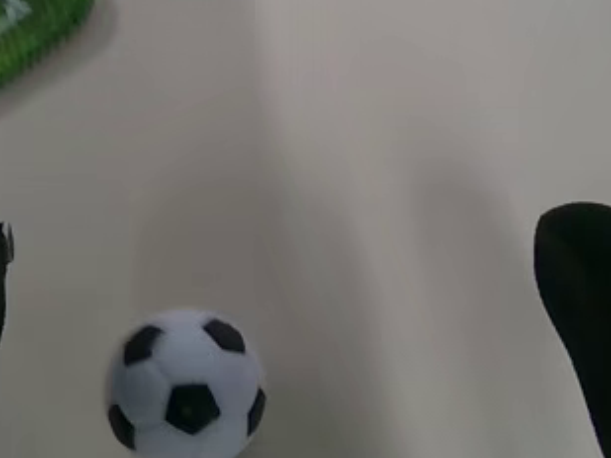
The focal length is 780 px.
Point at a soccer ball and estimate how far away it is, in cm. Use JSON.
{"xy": [186, 376], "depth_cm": 11.0}
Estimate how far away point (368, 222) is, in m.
0.148
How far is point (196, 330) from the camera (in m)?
0.116
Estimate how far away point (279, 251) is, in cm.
14.5
